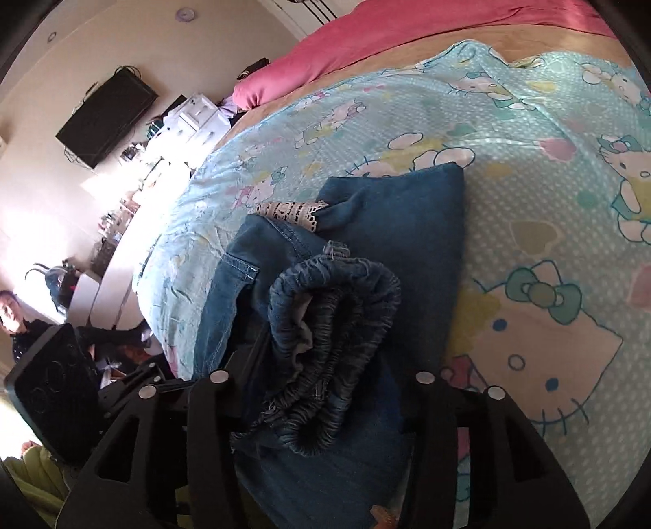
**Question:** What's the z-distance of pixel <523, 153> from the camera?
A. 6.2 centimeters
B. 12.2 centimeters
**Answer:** B.

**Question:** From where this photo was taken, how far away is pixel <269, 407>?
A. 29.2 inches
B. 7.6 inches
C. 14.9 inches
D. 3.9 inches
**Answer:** D.

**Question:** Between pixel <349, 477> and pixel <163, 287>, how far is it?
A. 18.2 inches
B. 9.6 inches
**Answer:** A.

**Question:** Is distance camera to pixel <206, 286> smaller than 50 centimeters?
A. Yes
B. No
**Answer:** A.

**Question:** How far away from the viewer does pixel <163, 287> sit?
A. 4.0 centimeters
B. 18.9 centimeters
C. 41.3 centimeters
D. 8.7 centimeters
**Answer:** C.

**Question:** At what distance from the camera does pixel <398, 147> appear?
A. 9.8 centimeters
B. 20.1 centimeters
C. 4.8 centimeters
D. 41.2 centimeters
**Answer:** B.

